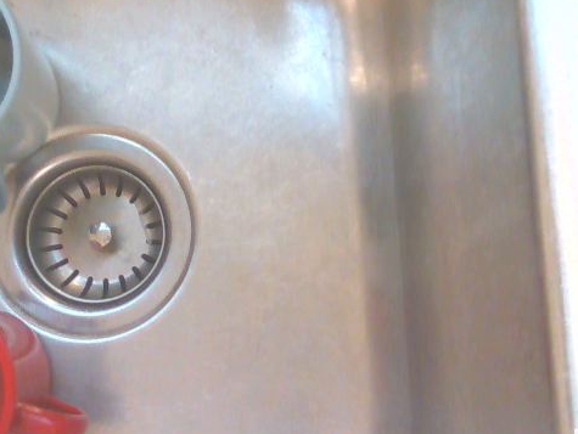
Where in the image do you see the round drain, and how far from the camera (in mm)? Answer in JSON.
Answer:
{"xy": [94, 235], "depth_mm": 387}

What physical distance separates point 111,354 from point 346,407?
126mm

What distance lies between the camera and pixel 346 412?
0.39 metres

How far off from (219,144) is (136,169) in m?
0.05

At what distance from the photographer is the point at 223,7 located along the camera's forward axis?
15.60 inches

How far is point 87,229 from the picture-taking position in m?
0.39

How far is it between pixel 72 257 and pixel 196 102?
10.5cm

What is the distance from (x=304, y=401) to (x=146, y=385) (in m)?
0.08

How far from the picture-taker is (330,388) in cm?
38.8

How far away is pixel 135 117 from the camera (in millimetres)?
392

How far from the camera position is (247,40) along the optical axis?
0.40m

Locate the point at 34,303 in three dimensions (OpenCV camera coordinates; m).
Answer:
(-0.132, 0.045, 0.382)

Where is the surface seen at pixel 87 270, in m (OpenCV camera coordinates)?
(-0.107, 0.028, 0.387)

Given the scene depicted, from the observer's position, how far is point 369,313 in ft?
1.28

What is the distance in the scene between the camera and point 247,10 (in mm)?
396
